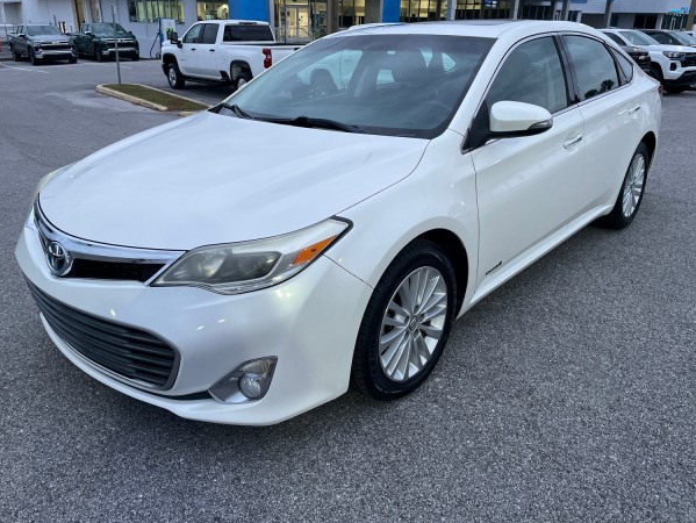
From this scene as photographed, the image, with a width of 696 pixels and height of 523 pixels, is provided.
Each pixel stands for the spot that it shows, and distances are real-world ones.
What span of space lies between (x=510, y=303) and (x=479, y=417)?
1276 millimetres

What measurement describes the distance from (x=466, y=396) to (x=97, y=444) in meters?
1.70

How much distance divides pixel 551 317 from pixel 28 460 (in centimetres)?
290

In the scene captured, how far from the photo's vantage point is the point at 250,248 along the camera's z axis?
7.19 feet

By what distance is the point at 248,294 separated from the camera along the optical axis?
2.15m

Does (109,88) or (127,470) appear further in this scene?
(109,88)

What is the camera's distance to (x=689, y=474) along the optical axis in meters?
2.40

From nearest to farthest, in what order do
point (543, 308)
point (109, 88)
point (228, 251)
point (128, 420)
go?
point (228, 251), point (128, 420), point (543, 308), point (109, 88)

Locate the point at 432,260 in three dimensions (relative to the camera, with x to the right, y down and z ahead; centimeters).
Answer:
(39, 0, 275)

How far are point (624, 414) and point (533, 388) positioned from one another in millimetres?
417

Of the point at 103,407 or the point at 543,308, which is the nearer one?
the point at 103,407

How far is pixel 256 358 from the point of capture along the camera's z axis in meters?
2.19

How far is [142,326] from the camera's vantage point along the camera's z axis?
7.12 ft

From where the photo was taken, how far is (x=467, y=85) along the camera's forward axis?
3.08 meters

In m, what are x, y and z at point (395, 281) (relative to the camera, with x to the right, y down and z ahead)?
(0.20, 0.09, 2.54)

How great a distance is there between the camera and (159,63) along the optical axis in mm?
27359

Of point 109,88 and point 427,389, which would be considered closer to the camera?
point 427,389

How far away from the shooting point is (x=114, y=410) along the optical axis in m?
2.76

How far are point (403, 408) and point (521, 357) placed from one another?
823 mm

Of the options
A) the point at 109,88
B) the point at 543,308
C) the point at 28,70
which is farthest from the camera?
the point at 28,70

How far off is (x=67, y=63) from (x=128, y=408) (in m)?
27.7

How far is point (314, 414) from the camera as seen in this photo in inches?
109

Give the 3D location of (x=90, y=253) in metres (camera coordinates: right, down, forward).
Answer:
(-1.00, -0.03, 2.31)
